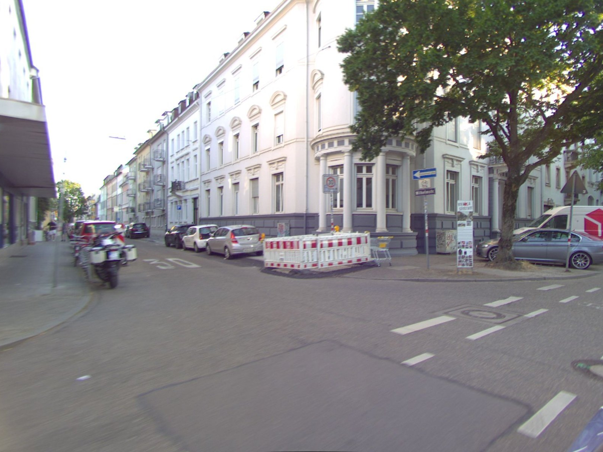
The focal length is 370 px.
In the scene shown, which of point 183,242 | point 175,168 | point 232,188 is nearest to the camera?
point 183,242

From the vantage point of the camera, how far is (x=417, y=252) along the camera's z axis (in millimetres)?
17081

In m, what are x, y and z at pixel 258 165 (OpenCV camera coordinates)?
(-2.61, -3.54, 22.77)

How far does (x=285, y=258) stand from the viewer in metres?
12.7

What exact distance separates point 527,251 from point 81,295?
1456 centimetres

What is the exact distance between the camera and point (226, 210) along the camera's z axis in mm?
27489

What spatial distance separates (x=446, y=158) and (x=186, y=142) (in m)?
26.1

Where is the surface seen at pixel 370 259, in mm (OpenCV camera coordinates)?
(2447, 1136, 13265)

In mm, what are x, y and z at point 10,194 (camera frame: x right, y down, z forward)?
(-13246, -1389, 17464)

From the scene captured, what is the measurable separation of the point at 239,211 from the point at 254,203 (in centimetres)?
208

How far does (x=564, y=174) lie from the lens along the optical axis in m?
30.8

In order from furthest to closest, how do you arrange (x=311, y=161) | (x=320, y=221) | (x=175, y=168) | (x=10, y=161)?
(x=175, y=168)
(x=311, y=161)
(x=320, y=221)
(x=10, y=161)

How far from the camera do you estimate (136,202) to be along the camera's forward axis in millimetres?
60298

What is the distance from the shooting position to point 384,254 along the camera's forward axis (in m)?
16.0

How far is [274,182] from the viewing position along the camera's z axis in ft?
70.7

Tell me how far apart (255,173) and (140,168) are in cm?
3453

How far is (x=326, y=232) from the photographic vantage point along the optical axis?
48.7 feet

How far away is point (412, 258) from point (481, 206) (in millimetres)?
9213

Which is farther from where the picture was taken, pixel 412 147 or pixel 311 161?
pixel 311 161

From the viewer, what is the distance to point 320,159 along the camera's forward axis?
18.7 meters

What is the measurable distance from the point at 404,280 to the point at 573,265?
317 inches

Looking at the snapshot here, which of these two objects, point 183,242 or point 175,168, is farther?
point 175,168

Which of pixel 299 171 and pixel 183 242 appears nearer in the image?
pixel 299 171
